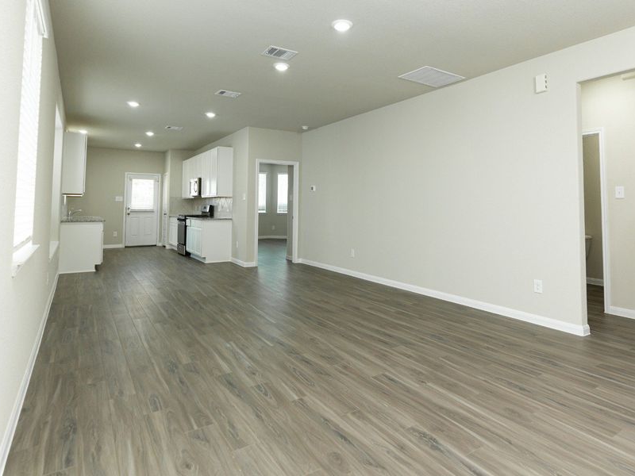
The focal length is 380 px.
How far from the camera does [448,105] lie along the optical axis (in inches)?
180

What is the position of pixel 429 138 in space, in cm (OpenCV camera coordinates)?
(147, -130, 482)

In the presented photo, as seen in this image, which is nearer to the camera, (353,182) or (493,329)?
(493,329)

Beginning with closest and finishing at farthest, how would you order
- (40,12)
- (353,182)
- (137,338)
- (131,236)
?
1. (40,12)
2. (137,338)
3. (353,182)
4. (131,236)

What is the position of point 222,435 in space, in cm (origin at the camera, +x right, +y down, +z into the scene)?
(-45, 96, 185)

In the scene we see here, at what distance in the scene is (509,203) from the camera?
3.88m

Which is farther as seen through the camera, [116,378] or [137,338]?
[137,338]

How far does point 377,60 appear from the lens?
152 inches

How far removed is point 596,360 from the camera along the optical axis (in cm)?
269

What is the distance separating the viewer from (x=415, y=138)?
5035 millimetres

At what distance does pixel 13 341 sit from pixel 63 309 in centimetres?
259

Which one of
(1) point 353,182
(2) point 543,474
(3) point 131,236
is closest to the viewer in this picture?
(2) point 543,474

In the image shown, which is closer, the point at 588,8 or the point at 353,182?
the point at 588,8

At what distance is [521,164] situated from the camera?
3.76 m

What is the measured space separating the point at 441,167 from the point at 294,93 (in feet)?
7.15

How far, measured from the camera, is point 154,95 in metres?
5.33

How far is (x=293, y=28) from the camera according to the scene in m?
3.26

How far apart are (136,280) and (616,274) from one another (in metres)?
6.31

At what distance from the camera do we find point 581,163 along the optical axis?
11.0 ft

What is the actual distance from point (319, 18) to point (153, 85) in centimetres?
276

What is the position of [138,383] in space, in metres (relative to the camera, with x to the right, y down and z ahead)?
(-1.12, 0.91, 2.42)

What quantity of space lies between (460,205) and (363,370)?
2640 mm

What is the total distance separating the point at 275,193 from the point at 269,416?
1157 centimetres
